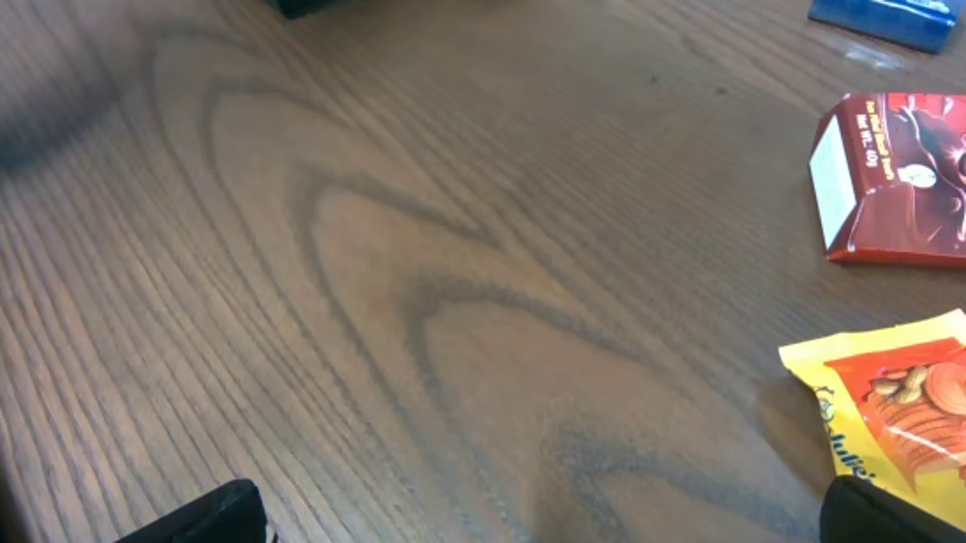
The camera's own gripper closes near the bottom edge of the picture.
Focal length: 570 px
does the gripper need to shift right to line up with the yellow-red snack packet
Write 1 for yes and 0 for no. 1
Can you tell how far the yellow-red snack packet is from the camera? 18.6 cm
